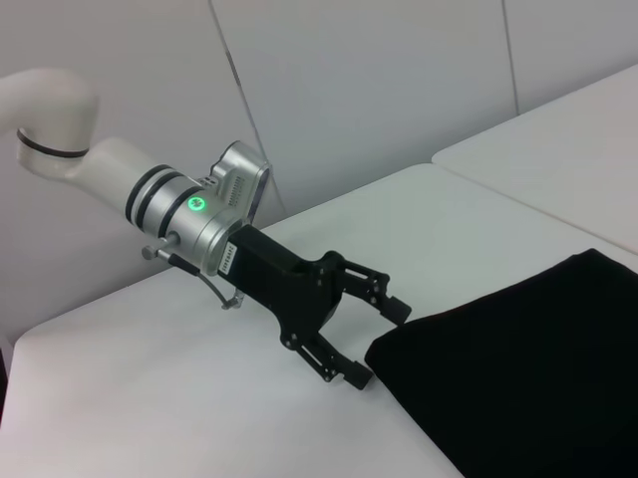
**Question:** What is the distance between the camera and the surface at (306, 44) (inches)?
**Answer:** 32.3

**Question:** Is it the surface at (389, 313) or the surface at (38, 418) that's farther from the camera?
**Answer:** surface at (38, 418)

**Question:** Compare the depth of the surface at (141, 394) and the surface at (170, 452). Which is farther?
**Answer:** surface at (141, 394)

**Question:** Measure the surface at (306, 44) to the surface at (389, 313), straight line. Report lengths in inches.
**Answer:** 18.8

